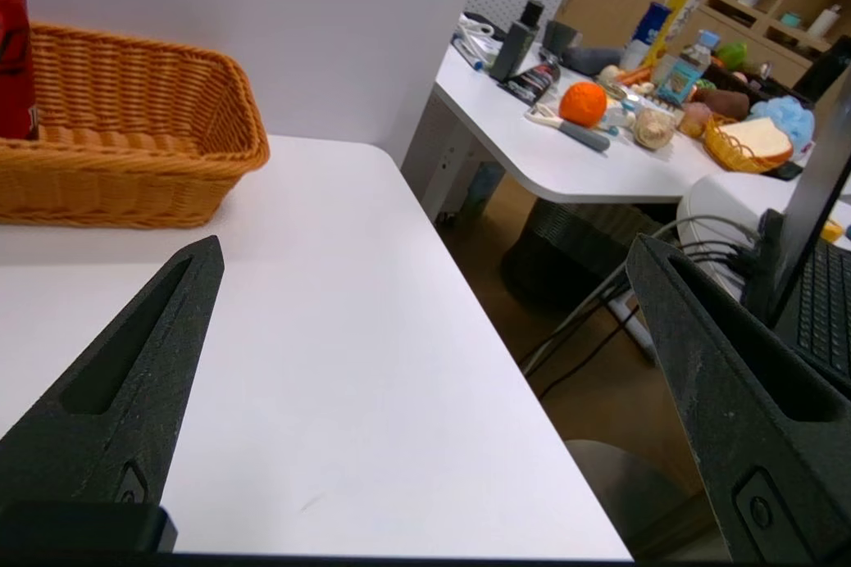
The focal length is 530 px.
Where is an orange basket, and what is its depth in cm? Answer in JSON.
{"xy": [731, 154], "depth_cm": 100.8}
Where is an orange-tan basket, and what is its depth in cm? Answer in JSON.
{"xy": [152, 138], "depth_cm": 50.0}
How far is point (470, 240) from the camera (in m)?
1.879
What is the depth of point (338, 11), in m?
0.524
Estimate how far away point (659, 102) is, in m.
1.097
